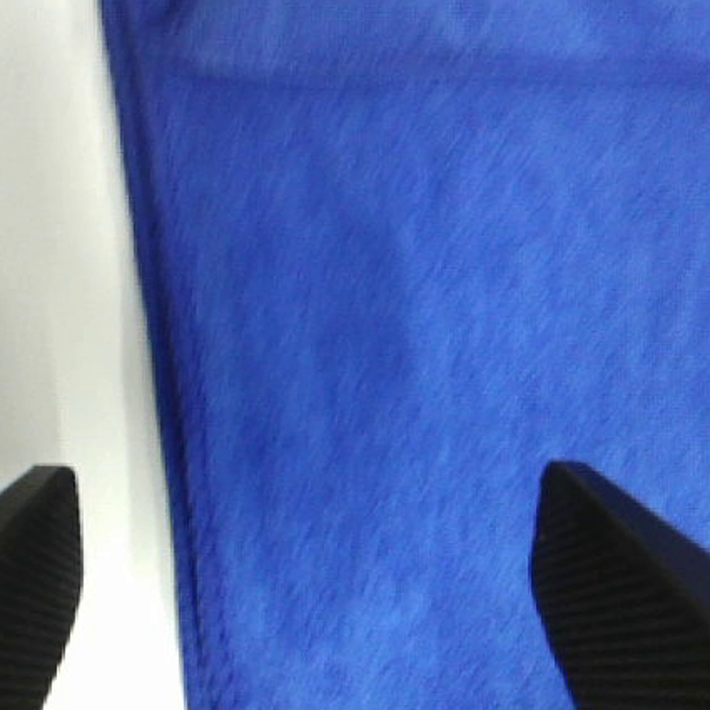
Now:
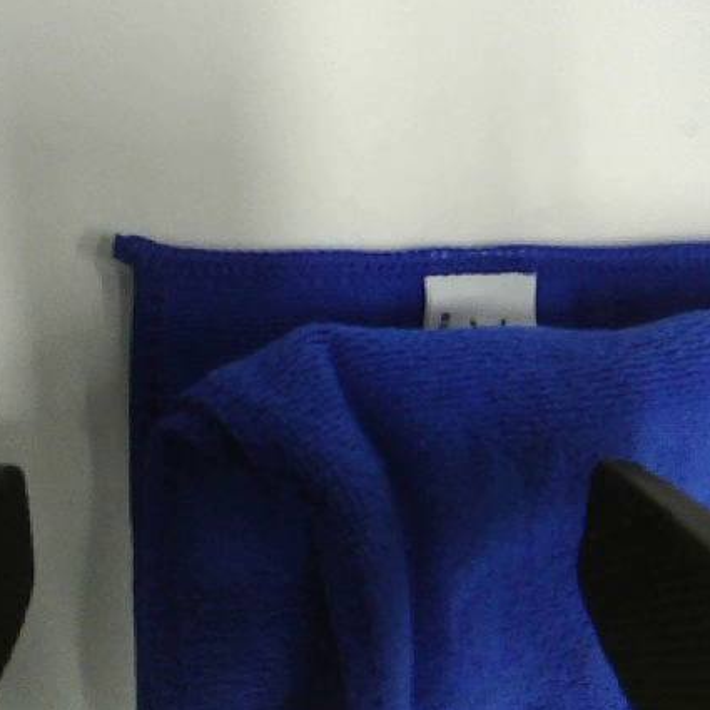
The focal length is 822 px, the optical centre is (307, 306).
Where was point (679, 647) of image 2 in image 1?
on the gripper
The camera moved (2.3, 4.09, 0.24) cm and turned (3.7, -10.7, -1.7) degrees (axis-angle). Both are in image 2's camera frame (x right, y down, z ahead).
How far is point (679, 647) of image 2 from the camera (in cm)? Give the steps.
Match in image 1: it moves with the camera, so can't triangulate
Depth by eye ~ 9.6 cm
